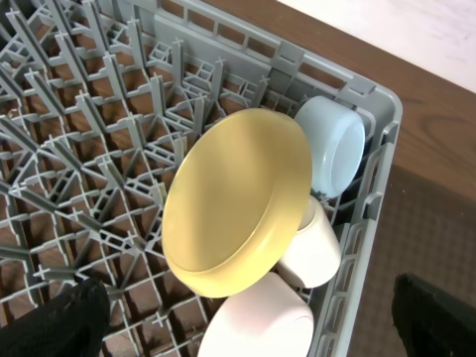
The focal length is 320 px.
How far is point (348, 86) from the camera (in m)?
0.394
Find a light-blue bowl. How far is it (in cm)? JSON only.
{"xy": [336, 148], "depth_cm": 31.8}
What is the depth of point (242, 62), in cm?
41.8
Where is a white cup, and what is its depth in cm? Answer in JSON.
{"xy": [316, 251], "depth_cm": 31.0}
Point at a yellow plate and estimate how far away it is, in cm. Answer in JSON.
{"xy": [240, 199], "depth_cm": 26.0}
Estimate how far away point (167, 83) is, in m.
0.422
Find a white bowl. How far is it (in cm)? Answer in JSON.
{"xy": [260, 322], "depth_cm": 25.6}
